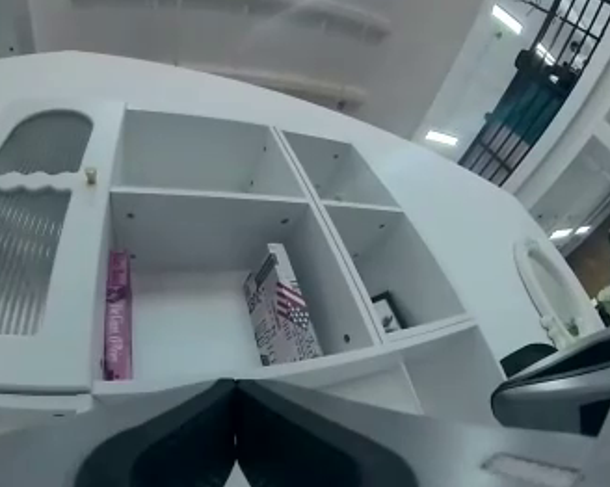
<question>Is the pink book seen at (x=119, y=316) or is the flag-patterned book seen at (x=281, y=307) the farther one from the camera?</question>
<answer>I'd go with the flag-patterned book.</answer>
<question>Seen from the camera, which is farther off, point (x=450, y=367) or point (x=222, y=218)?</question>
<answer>Point (x=450, y=367), it's more distant.</answer>
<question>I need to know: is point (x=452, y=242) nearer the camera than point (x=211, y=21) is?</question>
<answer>yes</answer>
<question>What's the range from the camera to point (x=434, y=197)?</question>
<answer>Approximately 149 cm.</answer>
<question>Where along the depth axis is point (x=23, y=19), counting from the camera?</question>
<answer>152 cm.</answer>
